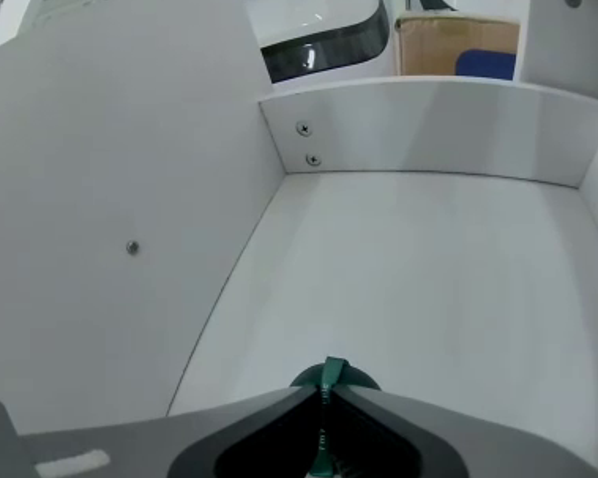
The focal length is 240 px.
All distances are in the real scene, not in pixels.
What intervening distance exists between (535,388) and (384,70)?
2.357ft

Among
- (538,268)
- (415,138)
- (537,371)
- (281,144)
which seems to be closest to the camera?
(537,371)

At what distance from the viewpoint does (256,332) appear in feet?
0.481

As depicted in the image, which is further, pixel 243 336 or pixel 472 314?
pixel 243 336

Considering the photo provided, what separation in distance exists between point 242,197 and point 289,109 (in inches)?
3.36

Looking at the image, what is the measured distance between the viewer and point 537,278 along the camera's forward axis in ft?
0.343

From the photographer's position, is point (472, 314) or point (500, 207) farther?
point (500, 207)

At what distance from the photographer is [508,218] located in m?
0.137

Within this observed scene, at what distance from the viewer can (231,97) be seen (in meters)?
0.171

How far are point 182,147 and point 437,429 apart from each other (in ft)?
0.598

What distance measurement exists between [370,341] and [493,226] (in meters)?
0.122

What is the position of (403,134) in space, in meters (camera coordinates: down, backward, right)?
(-0.086, -0.176, 0.082)

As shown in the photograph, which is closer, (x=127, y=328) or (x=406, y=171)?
(x=127, y=328)

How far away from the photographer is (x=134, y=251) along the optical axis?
0.374 ft

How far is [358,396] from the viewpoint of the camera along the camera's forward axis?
80 mm

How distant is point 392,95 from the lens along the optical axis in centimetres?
15.7

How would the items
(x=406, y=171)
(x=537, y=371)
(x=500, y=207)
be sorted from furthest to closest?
(x=406, y=171), (x=500, y=207), (x=537, y=371)

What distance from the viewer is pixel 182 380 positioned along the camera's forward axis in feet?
0.450

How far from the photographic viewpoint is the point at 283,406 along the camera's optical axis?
77 mm

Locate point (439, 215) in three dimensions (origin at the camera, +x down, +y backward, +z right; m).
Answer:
(-0.020, -0.159, 0.103)

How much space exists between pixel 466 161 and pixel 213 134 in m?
0.197

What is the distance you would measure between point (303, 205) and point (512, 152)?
0.181 meters

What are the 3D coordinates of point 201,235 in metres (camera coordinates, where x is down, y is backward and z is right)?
(-0.003, -0.156, -0.065)
